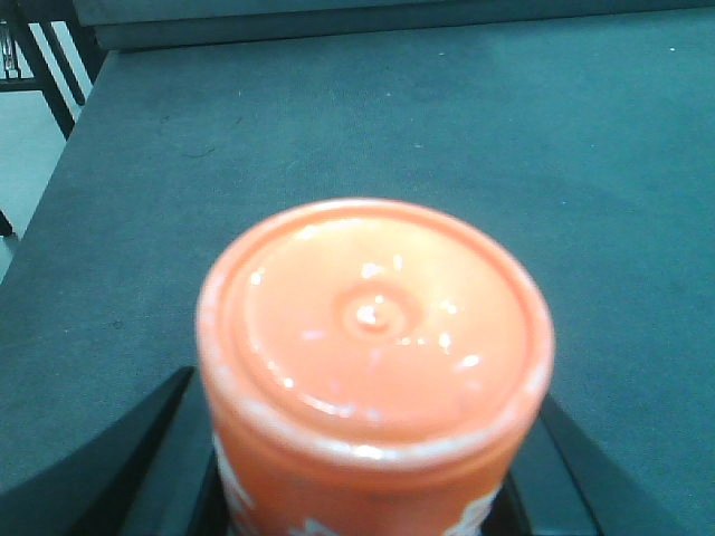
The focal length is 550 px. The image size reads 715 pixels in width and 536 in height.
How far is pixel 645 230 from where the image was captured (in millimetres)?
533

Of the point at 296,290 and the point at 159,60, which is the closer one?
the point at 296,290

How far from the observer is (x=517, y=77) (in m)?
0.739

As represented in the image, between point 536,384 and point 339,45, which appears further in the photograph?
point 339,45

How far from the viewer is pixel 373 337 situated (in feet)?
0.256

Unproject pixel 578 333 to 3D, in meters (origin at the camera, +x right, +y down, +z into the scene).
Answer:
(0.191, 0.073, 0.457)

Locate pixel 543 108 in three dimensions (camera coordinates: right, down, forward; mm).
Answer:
(245, -166, 686)

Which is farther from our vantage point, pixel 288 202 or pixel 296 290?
pixel 288 202

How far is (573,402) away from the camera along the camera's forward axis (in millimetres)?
415

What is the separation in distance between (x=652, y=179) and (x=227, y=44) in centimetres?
61.5

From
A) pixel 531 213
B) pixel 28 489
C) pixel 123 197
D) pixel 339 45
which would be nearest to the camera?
pixel 28 489

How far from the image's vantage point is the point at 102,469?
0.076m

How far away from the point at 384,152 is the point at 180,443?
1.903 ft

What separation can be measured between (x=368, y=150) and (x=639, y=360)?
358 mm

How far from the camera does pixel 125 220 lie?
60.3 centimetres

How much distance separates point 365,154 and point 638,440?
0.395 meters

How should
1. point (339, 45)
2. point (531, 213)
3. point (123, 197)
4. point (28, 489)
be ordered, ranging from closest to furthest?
point (28, 489)
point (531, 213)
point (123, 197)
point (339, 45)

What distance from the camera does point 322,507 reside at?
0.072m

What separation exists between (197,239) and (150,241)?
0.049 metres

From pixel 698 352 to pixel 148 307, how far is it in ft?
1.517

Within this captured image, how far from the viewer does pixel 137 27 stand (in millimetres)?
821

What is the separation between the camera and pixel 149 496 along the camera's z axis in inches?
3.12

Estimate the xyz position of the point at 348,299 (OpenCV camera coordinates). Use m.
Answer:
(0.001, 0.008, 0.083)
